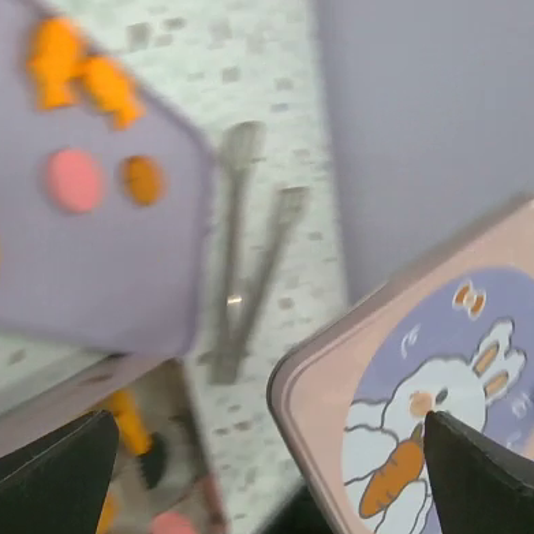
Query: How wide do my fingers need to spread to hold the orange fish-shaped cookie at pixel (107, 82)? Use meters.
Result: I'd say 0.053 meters.
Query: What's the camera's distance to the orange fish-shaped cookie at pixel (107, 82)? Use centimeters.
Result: The depth is 39.5 centimeters.
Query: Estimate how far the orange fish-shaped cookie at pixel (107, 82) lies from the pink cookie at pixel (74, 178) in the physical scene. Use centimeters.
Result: Close to 8.2 centimeters.
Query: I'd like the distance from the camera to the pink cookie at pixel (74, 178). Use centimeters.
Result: 37.3 centimeters or so.
